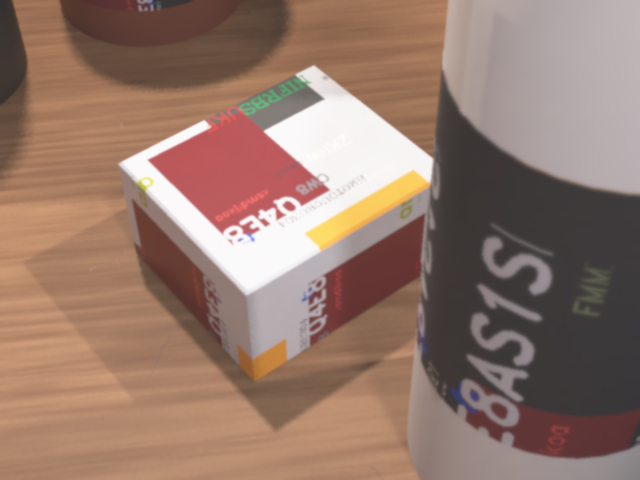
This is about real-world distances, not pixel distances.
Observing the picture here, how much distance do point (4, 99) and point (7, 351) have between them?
4.10 inches

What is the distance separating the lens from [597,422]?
0.205 meters

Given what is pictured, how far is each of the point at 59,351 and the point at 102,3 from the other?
134mm

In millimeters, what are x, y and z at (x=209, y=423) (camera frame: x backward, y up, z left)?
(-268, -46, 28)

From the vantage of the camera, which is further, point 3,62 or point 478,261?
point 3,62

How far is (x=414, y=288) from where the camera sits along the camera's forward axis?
11.68 inches

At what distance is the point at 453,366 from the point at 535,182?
0.059 metres

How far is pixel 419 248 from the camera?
0.949ft

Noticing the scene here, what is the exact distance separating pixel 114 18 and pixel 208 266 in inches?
5.44

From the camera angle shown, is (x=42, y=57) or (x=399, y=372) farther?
(x=42, y=57)

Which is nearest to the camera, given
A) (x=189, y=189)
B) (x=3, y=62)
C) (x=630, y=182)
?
(x=630, y=182)

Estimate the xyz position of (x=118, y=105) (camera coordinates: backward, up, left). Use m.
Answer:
(-0.350, 0.044, 0.066)

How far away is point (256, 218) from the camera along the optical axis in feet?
0.869

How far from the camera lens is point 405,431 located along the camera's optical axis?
0.871ft

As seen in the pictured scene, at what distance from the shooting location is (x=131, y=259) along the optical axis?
1.000ft

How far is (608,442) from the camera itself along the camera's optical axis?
0.691 feet

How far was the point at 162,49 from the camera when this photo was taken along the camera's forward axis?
0.370 metres
